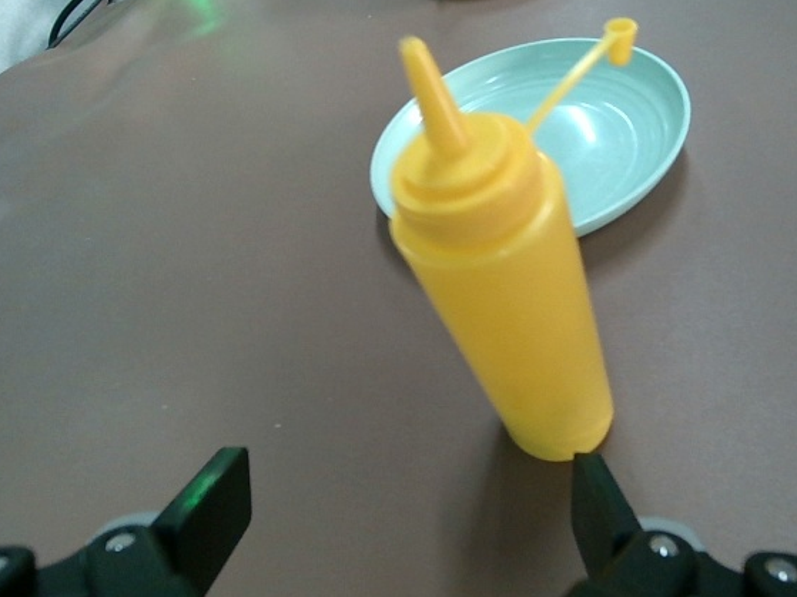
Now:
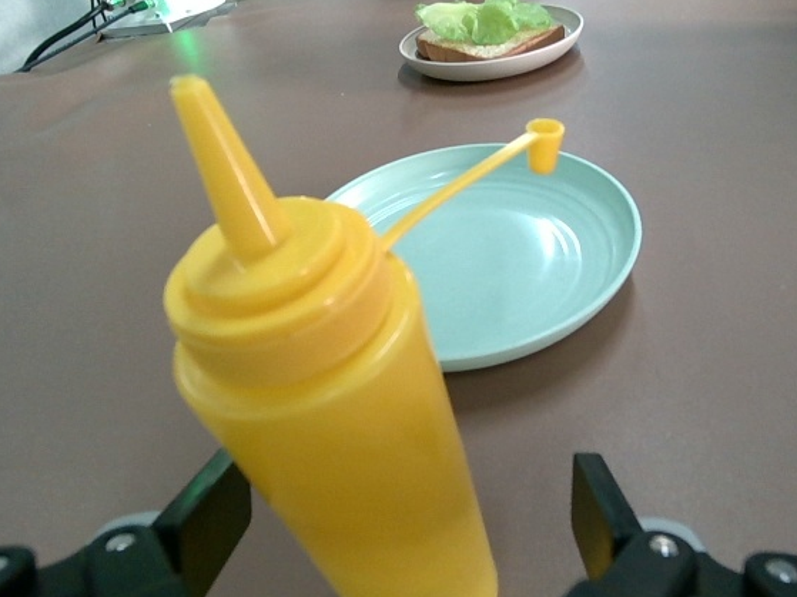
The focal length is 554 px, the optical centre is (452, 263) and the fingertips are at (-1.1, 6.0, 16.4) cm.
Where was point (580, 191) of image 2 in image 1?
[626, 75]
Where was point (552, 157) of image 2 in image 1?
[627, 52]
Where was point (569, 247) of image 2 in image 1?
[624, 128]
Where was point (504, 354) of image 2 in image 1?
[584, 227]
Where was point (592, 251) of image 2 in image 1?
[645, 128]
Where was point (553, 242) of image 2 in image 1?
[609, 126]
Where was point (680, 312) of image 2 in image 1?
[732, 170]
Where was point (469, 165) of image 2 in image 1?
[521, 66]
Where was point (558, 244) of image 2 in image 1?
[613, 127]
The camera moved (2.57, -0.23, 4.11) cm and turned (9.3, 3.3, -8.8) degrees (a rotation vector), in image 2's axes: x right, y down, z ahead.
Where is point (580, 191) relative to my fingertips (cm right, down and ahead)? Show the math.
Same point in image 1: (626, 75)
Lens distortion: small
Corrected for the turn = (626, 75) rotated by (-9.3, -3.3, 8.8) degrees = (604, 197)
Disparity in x = 604 - 580 = 24 px
Pixels from centre = 604 - 452 = 152 px
Depth = (focal length * move right - pixels from centre * move ahead) / disparity = (554 * 2.57 - 152 * 4.11) / 24 = (1423.78 - 624.72) / 24 = 799.06 / 24 = 33.3 cm
Right of the camera = (x - centre x) * depth / focal length = (580 - 452) * 33.3 / 554 = 7.7 cm
Down from the camera = (y - centre y) * depth / focal length = (191 - 263) * 33.3 / 554 = -4.3 cm
Offset = (right, down, depth) - fingertips = (7.7, -4.3, 33.3) - (-1.1, 6.0, 16.4) = (8.8, -10.3, 16.9) cm
If I closed now, would that point be between the fingertips? no
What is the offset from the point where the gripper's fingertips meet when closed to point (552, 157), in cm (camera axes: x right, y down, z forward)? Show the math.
Same point in image 1: (627, 52)
Lens distortion: small
Corrected for the turn = (627, 52) rotated by (-9.3, -3.3, 8.8) degrees = (608, 177)
Disparity in x = 608 - 552 = 56 px
Pixels from centre = 608 - 452 = 156 px
Depth = (focal length * move right - pixels from centre * move ahead) / disparity = (554 * 2.57 - 156 * 4.11) / 56 = (1423.78 - 641.16) / 56 = 782.62 / 56 = 14.0 cm
Right of the camera = (x - centre x) * depth / focal length = (552 - 452) * 14.0 / 554 = 2.5 cm
Down from the camera = (y - centre y) * depth / focal length = (157 - 263) * 14.0 / 554 = -2.7 cm
Offset = (right, down, depth) - fingertips = (2.5, -2.7, 14.0) - (-1.1, 6.0, 16.4) = (3.6, -8.7, -2.4) cm
If I closed now, would that point be between the fingertips? no
